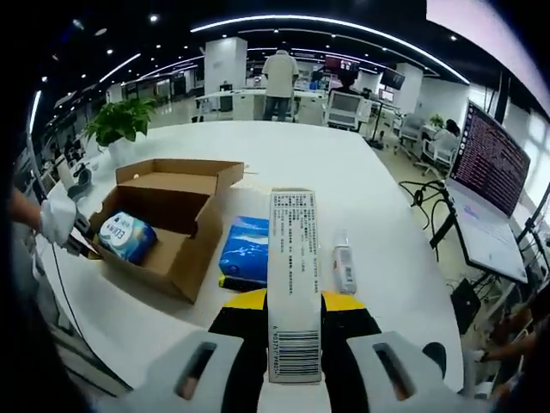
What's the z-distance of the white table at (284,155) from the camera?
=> The camera is 60.4 cm from the white table at (284,155).
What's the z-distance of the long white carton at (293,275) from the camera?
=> The camera is 8.9 cm from the long white carton at (293,275).
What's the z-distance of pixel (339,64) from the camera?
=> The camera is 225.6 cm from pixel (339,64).
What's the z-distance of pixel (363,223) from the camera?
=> The camera is 37.7 cm from pixel (363,223).
